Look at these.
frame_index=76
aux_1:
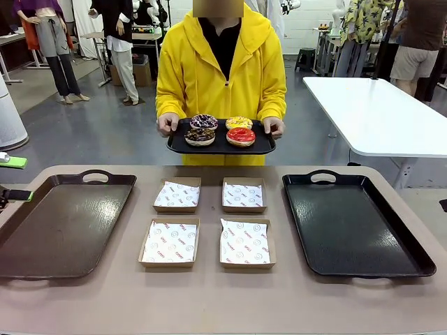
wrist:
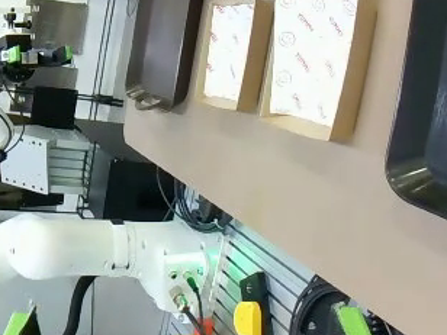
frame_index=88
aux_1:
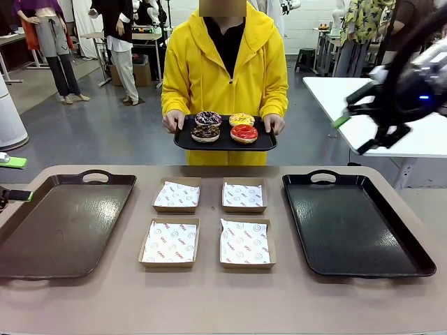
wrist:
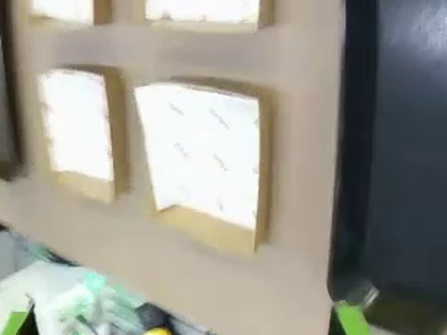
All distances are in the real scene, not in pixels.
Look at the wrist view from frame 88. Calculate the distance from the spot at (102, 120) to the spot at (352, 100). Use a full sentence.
From the spot at (102, 120) to the spot at (352, 100) it is 30.3 centimetres.
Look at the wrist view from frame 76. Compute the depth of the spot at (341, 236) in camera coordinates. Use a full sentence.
The estimated depth of the spot at (341, 236) from the camera is 49.5 centimetres.
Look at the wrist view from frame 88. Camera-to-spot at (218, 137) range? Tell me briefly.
The spot at (218, 137) sits 48.0 centimetres from the camera.
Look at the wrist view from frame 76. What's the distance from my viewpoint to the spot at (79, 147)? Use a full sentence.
The z-distance from the camera to the spot at (79, 147) is 202.3 centimetres.
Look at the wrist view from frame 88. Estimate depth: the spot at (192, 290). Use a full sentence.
From the lens, the spot at (192, 290) is about 56.9 centimetres away.
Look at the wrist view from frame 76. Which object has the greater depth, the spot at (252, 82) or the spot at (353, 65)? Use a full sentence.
Of the pair the spot at (252, 82) and the spot at (353, 65), the one farther out is the spot at (252, 82).
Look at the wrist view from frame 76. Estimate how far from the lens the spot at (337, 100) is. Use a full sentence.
The spot at (337, 100) has a depth from the camera of 48.3 centimetres.
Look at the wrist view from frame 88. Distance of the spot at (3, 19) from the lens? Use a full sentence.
The spot at (3, 19) lies at roughly 64.4 centimetres from the camera.
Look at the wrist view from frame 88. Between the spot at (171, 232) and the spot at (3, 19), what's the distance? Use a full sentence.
The actual distance between the spot at (171, 232) and the spot at (3, 19) is close to 36.8 centimetres.
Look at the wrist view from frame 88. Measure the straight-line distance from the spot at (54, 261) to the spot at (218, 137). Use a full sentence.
As the crow flies, the spot at (54, 261) to the spot at (218, 137) is 61.5 centimetres.
